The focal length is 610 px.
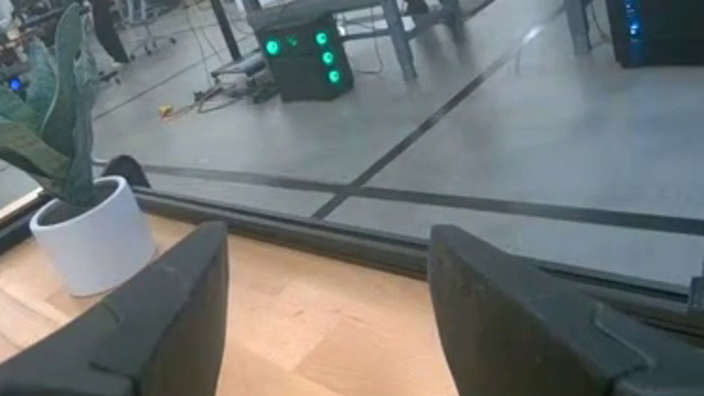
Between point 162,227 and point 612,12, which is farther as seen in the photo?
point 612,12

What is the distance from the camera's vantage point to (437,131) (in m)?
2.737

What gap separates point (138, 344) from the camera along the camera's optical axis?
6.2 centimetres

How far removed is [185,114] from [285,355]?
13.567ft

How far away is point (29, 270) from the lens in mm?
629

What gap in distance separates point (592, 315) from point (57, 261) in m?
0.532

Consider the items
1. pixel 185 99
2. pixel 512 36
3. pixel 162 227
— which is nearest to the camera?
pixel 162 227

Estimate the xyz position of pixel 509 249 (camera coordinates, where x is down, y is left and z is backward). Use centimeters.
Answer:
(14.5, -44.4, -183.0)

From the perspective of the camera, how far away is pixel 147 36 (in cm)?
453.7

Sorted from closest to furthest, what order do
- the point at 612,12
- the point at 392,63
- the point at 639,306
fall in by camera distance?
the point at 639,306 < the point at 612,12 < the point at 392,63

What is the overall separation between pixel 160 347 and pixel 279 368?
0.329m

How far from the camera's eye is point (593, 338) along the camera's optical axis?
0.226ft

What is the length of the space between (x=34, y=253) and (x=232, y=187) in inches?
88.41

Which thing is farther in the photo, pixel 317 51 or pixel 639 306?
pixel 317 51

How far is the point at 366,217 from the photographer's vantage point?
7.380ft

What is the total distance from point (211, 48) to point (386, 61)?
4.997 feet

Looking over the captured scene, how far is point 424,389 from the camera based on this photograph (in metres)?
0.331

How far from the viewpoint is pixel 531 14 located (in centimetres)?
374.7

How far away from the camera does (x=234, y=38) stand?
444.2 cm

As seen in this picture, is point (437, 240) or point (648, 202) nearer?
point (437, 240)

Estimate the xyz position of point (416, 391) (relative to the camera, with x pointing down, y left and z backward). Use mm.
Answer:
(100, -32, -331)

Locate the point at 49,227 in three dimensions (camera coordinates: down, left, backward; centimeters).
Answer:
(2.6, 26.1, -50.1)

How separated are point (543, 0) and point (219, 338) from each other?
13.651 ft
